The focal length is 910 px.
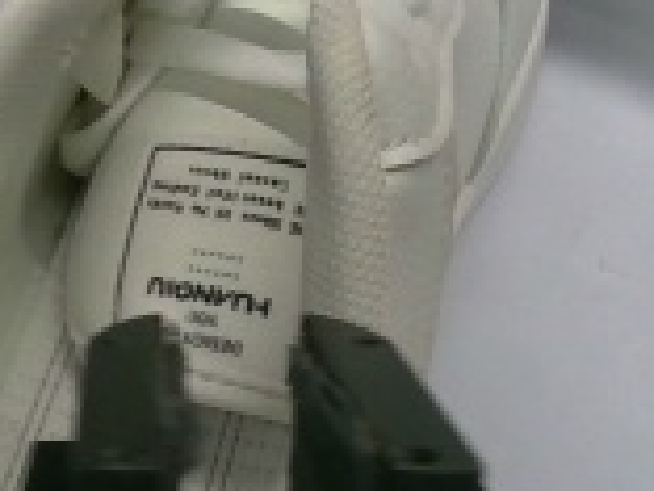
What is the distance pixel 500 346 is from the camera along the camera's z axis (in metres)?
0.210

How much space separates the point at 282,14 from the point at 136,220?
0.045m

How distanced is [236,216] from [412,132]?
0.132 ft

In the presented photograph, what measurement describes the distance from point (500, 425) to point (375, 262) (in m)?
0.088

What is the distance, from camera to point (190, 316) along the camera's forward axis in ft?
0.504

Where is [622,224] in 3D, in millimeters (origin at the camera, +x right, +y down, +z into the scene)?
(66, -4, 228)

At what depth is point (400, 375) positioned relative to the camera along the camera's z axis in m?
0.095

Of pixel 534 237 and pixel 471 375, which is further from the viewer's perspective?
pixel 534 237

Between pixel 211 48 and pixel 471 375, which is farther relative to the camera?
pixel 471 375

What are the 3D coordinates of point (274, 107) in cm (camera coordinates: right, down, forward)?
(-1.0, -2.5, 16.8)

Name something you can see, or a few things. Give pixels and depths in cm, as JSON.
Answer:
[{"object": "labelled tongue", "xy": [211, 270], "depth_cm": 15.8}]

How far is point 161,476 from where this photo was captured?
3.01 inches

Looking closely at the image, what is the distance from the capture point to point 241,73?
0.556 feet

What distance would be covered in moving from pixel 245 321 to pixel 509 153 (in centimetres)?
11.1

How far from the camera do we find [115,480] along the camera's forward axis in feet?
0.246

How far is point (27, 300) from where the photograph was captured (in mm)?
171

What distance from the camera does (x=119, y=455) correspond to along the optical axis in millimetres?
77

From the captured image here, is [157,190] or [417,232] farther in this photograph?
[157,190]
